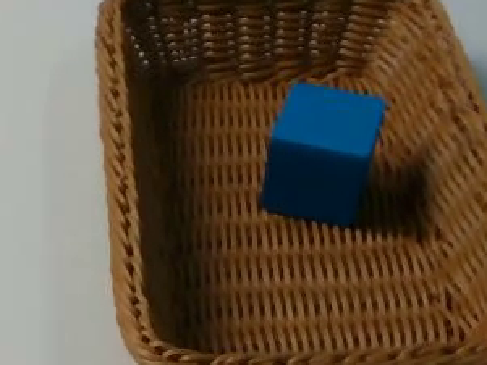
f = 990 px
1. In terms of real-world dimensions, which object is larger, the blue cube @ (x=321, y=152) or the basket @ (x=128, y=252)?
the basket
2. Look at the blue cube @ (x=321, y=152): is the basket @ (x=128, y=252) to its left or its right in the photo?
left
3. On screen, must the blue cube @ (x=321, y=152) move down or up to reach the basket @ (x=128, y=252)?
down
